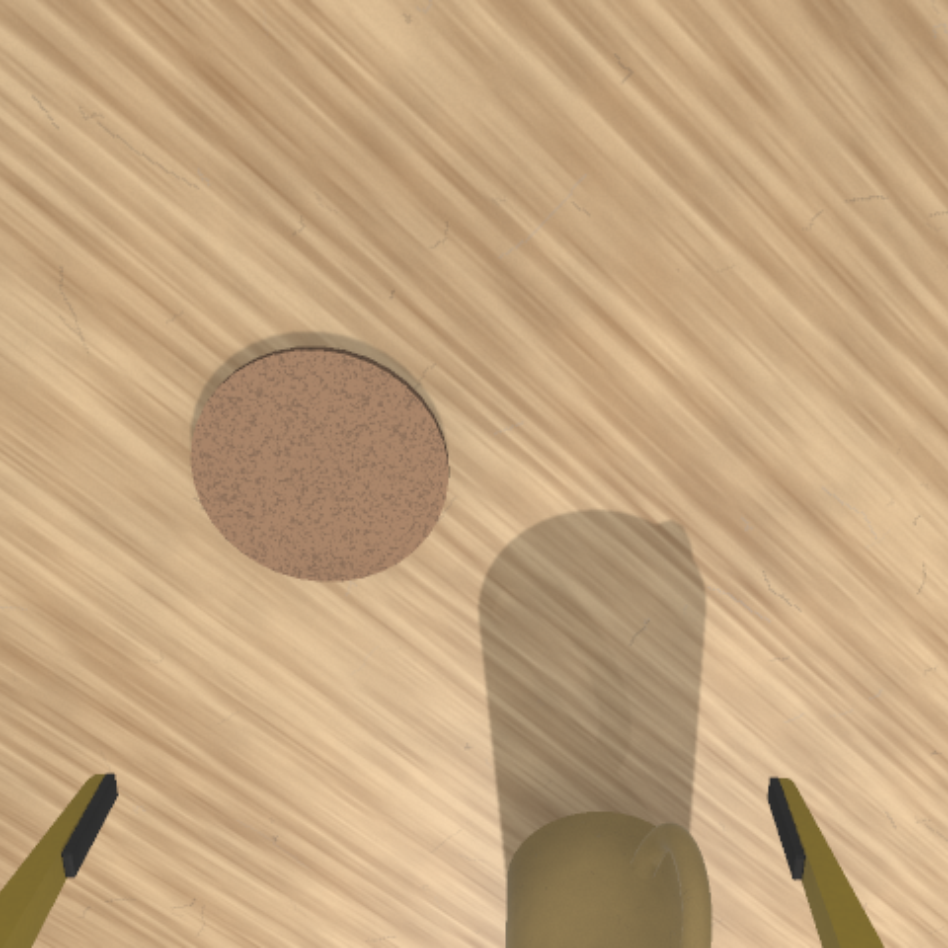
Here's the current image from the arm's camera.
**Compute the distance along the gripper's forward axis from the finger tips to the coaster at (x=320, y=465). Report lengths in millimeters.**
Around 209mm forward.

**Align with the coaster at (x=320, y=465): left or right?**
Left.

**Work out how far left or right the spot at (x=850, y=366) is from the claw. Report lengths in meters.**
0.119m to the right.

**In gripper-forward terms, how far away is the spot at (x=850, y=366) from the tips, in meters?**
About 0.211m.

